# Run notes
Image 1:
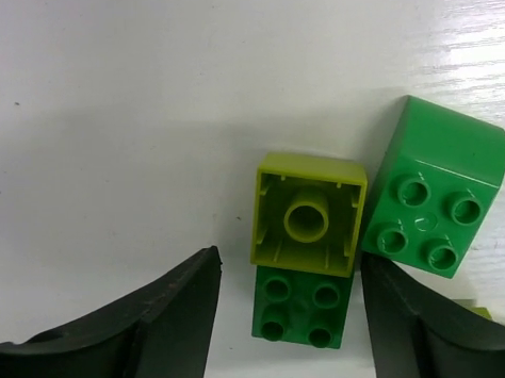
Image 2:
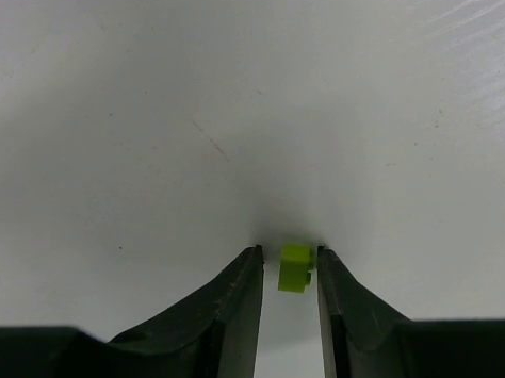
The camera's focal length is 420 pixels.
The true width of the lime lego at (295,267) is eleven millimetres.
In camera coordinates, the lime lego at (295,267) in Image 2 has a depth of one hundred forty-four millimetres.
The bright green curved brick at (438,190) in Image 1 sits one hundred seventeen millimetres from the camera.
